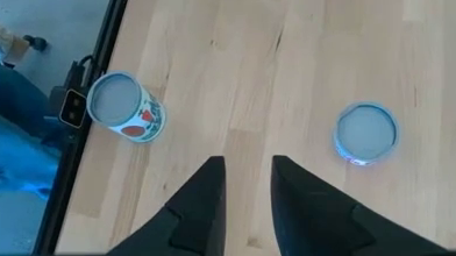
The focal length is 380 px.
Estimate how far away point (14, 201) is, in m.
1.404
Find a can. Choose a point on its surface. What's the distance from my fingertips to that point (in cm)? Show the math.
Where the fingertips would meet: pixel (250, 173), depth: about 10.9 cm
Can: pixel (123, 107), depth: about 42.4 cm
Forward = object depth - fingertip depth = 42.4 - 10.9 = 31.5 cm
Right of the fingertips: about -11.3 cm
Down from the fingertips: about -2.0 cm
Straight-line distance = sqrt(forward^2 + right^2 + down^2) = sqrt(31.5^2 + (-11.3)^2 + (-2.0)^2) = 33.5 cm
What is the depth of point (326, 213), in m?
0.072
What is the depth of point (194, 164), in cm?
46.5
